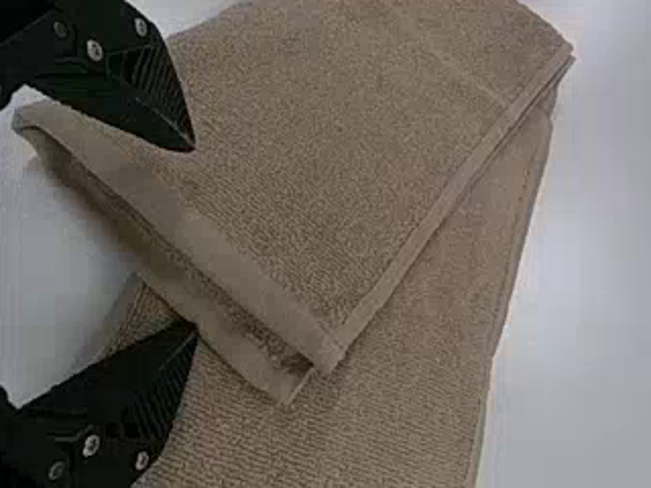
The vector from the surface at 218,352 to the surface at 570,295 has a length of 22 cm.
The depth of the surface at 259,269 is 21 cm.
The segment joining the surface at 90,153 and the surface at 259,269 has a length of 9 cm.
How much farther the surface at 570,295 is than the surface at 265,222 from the camera: 4 cm.
Relative to the camera, the surface at 635,377 sits at a depth of 26 cm.
The surface at 373,306 lies at roughly 23 cm from the camera.
